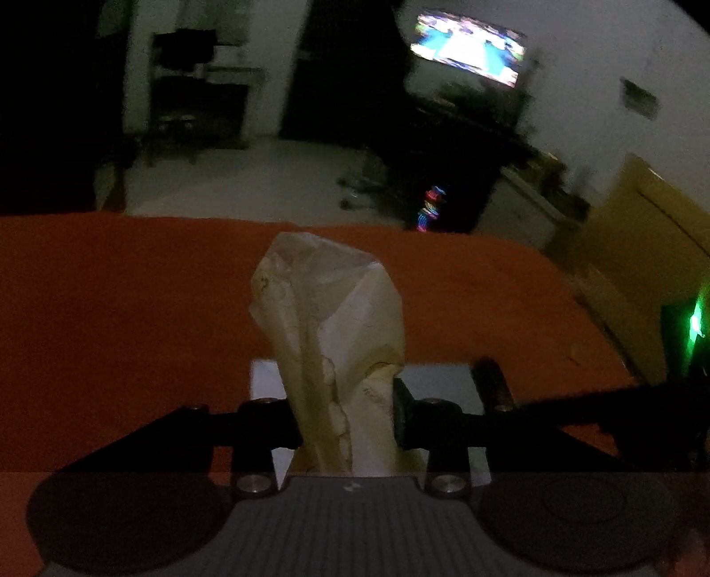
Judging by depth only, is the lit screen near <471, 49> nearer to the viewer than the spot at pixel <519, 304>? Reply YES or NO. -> NO.
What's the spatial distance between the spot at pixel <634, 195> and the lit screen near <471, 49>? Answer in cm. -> My estimate is 201 cm.
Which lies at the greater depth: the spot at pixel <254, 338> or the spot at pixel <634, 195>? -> That's the spot at pixel <634, 195>.
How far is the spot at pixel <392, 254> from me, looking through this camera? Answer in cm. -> It's 74 cm away.
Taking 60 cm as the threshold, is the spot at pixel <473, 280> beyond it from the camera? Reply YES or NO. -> YES.
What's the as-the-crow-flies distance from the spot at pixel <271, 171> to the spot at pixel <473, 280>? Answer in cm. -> About 204 cm, straight-line.
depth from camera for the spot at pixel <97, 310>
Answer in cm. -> 41 cm from the camera.
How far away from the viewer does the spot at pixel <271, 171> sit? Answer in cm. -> The spot at pixel <271, 171> sits about 228 cm away.
